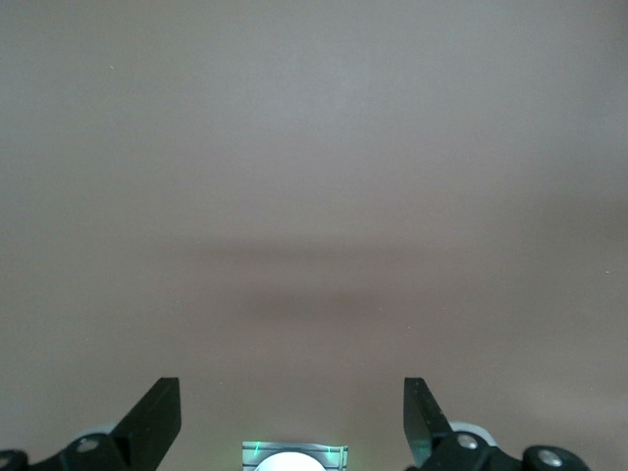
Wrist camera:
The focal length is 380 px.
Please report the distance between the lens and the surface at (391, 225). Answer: Depth: 609mm.
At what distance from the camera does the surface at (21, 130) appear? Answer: Close to 573mm.
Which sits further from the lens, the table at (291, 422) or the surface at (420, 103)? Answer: It's the table at (291, 422).
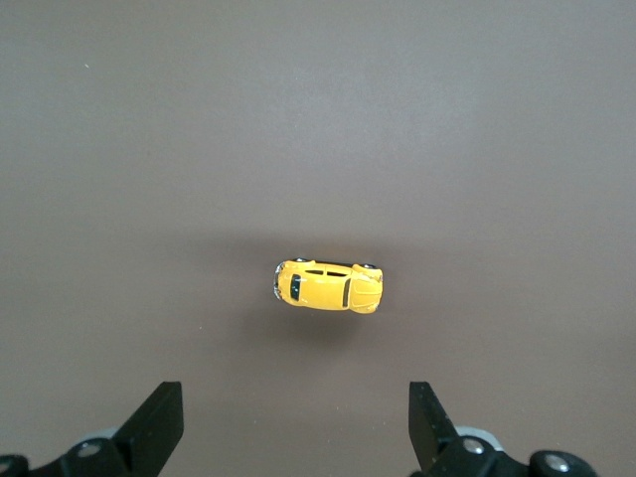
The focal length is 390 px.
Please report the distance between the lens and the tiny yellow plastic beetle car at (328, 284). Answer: Depth: 370mm.
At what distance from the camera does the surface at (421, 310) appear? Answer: Close to 407mm.
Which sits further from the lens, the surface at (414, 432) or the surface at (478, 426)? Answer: It's the surface at (478, 426).
